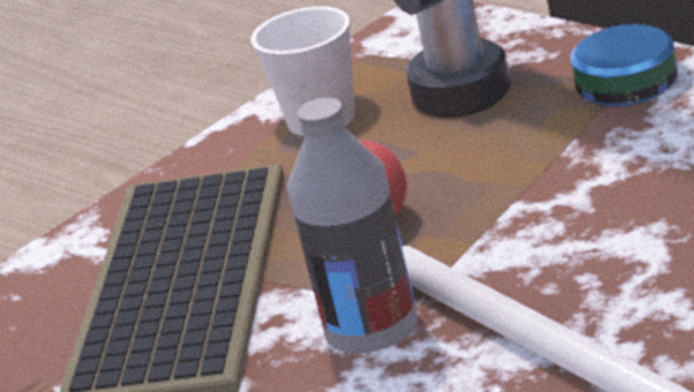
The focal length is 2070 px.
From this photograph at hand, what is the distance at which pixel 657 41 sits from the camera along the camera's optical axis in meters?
1.680

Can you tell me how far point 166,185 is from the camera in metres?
1.677

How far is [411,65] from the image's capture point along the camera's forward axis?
1734 millimetres

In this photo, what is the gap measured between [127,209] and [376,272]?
32.0 centimetres

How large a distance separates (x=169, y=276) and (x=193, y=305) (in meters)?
0.052

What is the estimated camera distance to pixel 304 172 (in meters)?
1.389

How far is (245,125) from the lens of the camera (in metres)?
1.780

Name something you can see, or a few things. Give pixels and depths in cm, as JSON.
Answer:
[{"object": "cup", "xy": [307, 60], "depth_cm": 168.9}, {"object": "bottle", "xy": [349, 235], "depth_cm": 139.3}, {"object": "hammer", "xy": [623, 378], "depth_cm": 131.4}]

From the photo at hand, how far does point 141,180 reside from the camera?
1731mm

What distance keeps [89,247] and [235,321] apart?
0.215 m

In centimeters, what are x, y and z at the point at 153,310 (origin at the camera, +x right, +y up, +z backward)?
(-14.2, -8.4, -151.4)

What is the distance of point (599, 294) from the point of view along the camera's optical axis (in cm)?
144.5

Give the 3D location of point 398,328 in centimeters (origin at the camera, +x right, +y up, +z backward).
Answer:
(3.6, -9.2, -143.8)

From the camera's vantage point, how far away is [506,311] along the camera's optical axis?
1404 millimetres
